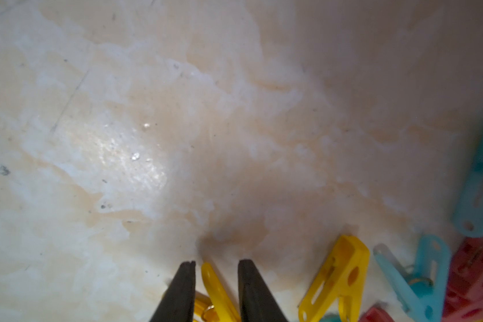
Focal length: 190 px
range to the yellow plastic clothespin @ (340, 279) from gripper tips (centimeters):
6.0
